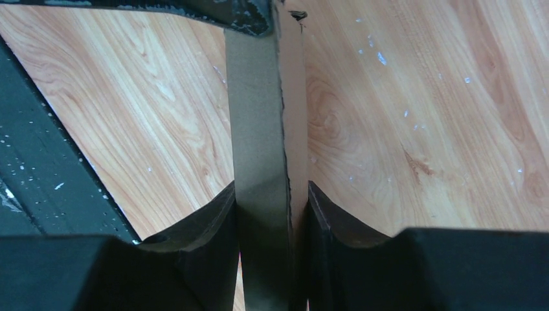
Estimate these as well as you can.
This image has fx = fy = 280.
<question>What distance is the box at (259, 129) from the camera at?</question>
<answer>It's 102 mm away.</answer>
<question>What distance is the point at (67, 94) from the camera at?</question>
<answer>It's 193 mm away.</answer>
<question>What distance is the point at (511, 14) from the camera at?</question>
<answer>It's 159 mm away.</answer>
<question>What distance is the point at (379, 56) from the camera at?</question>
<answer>It's 170 mm away.</answer>
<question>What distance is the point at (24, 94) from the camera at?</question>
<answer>It's 193 mm away.</answer>
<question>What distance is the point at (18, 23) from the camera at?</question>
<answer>It's 185 mm away.</answer>
